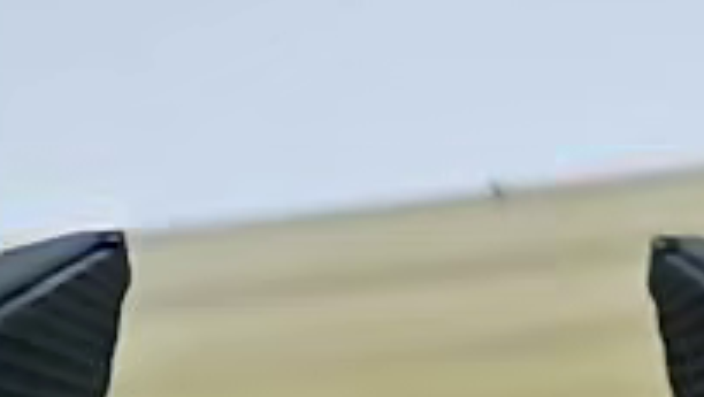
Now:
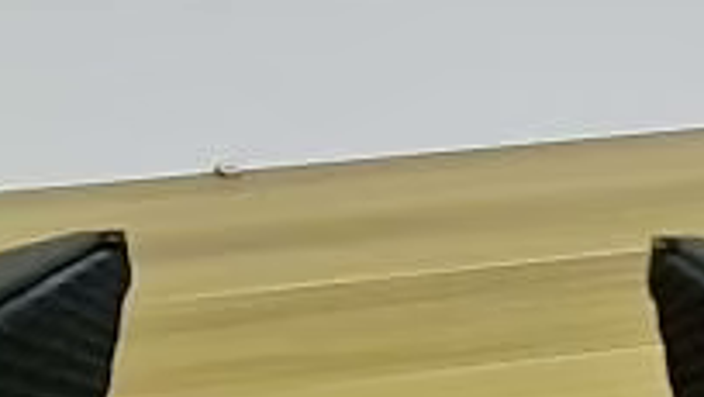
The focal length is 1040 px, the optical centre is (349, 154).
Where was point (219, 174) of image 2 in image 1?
[496, 194]
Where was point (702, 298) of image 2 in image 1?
on the gripper
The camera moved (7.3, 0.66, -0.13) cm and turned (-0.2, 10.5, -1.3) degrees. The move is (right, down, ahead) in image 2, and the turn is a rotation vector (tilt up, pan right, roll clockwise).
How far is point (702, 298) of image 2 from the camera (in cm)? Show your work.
Match in image 1: it moves with the camera, so can't triangulate
Depth ≈ 8.6 cm
